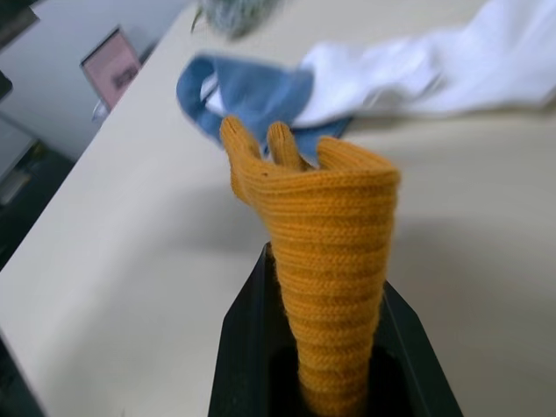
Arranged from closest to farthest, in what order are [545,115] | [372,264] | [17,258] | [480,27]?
[372,264]
[545,115]
[480,27]
[17,258]

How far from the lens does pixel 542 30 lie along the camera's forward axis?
7.34 inches

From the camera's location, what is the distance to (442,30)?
0.795 feet

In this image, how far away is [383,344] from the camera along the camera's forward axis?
0.060 meters

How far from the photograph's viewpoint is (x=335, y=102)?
0.244 m

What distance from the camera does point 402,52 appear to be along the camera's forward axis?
0.229 m

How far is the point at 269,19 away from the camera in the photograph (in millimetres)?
447

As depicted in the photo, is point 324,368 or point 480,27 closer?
point 324,368

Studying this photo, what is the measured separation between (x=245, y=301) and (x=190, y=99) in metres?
0.302

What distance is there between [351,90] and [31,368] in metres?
0.399

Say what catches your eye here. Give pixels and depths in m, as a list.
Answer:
- blue sock [240,87]: 0.275 m

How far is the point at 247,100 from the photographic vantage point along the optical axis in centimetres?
27.3

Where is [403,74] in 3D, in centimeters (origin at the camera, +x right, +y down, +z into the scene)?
(8.1, -8.7, 21.8)

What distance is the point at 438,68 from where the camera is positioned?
21.3 cm

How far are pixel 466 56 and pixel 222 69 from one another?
180 mm

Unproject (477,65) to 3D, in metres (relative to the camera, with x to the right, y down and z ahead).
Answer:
(0.119, -0.086, 0.201)

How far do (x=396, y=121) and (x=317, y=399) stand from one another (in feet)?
0.664

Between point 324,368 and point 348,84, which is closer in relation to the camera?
point 324,368
